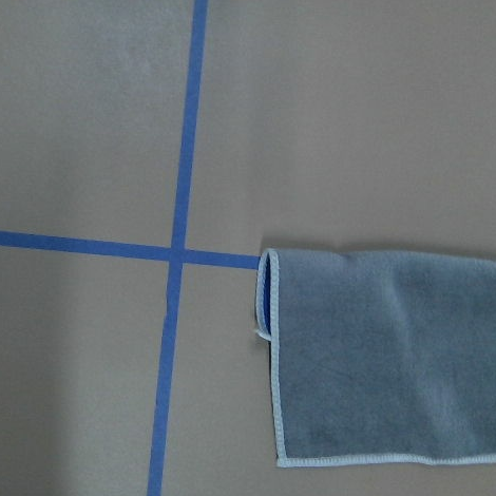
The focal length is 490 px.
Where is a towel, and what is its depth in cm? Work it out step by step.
Location: (394, 342)
Edges: (386, 251), (386, 461)
Apparent size = 461 - 251 = 210 px
Actual size ~ 15.8 cm
Depth = focal length * actual size / apparent size = 490 * 15.8 / 210 = 36.9 cm
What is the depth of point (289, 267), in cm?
34.8
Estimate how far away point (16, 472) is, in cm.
34.0
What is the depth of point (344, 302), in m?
0.357
